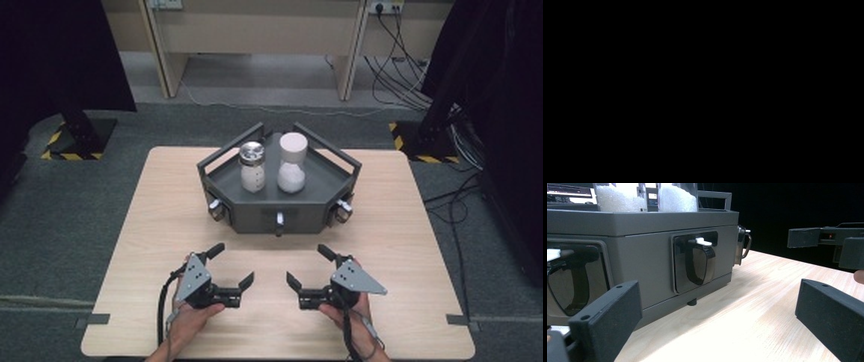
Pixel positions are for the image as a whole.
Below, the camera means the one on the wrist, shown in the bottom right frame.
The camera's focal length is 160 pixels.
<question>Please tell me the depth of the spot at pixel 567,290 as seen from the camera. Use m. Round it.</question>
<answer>Around 0.15 m.</answer>
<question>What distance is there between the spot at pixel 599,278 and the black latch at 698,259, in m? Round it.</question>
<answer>Around 0.12 m.</answer>
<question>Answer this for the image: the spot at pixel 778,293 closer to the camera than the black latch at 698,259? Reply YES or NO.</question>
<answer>NO.</answer>
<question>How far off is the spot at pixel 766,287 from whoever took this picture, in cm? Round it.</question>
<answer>Around 34 cm.</answer>
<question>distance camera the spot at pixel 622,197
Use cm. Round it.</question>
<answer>Around 19 cm.</answer>
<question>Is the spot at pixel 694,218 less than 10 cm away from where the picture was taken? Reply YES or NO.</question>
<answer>NO.</answer>
